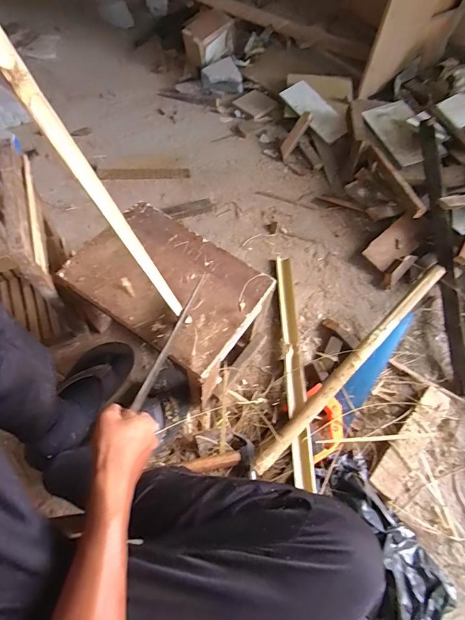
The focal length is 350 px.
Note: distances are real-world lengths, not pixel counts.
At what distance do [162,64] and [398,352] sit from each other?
4.390ft

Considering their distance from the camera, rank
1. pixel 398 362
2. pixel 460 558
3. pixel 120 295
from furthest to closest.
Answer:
1. pixel 398 362
2. pixel 460 558
3. pixel 120 295

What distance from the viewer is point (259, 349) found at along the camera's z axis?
2.546ft

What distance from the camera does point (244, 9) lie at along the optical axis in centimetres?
156.6

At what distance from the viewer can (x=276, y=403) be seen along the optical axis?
0.737m

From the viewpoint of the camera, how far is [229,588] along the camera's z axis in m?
0.369

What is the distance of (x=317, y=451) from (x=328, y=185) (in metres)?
0.771

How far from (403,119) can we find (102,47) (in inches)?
47.62

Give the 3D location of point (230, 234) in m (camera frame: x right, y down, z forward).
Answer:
(-0.006, -0.208, 0.973)

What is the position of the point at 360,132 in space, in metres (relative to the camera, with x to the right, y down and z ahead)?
(0.389, -0.541, 1.080)

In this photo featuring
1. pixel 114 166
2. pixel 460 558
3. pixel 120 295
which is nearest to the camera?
pixel 120 295

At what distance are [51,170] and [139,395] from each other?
2.975 ft

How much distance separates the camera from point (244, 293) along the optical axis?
0.626 meters

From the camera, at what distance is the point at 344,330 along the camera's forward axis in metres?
0.835

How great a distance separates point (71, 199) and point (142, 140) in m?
0.341

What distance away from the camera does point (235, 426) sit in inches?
28.73

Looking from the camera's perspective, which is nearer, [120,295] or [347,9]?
[120,295]

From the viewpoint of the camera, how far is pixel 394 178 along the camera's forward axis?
0.981 m

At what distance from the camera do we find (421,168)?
1018mm

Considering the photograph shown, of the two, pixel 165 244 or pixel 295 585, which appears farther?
pixel 165 244

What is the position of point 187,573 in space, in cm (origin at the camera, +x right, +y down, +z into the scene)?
(-4.9, 28.5, 38.4)

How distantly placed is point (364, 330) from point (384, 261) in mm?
206

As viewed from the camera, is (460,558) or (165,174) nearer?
(460,558)
